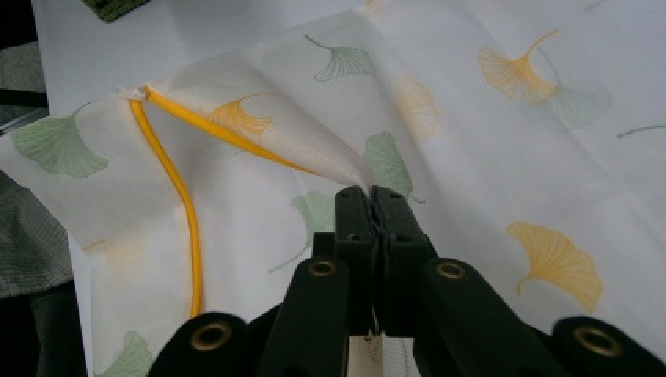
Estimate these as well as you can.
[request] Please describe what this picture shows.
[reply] The picture shows a black gripper at a pale fabric item printed with green and yellow ginkgo leaves, which has yellow-orange strips meeting near one corner.
[request] Okay, how far behind point <128, 261> does point <35, 292> sit? No need to be exact. Say it as you would aloud.
[reply] ten centimetres
[request] Which is the more distant of point <526, 297> and point <475, 55>?
[reply] point <475, 55>
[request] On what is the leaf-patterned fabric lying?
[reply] The leaf-patterned fabric is lying on a white surface.
[request] What's the z-distance of the spot at <186, 204> from the camera? No need to be exact. Say it as you would aloud.
[reply] twenty-three centimetres
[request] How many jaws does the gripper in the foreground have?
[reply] Two jaws
[request] Length of the straight line joining the spot at <186, 204> and point <475, 55>? No need to be exact. Say it as you would aloud.
[reply] twenty-two centimetres
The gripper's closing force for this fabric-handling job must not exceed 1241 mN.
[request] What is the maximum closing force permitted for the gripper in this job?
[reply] The maximum permitted closing force is 1241 mN.
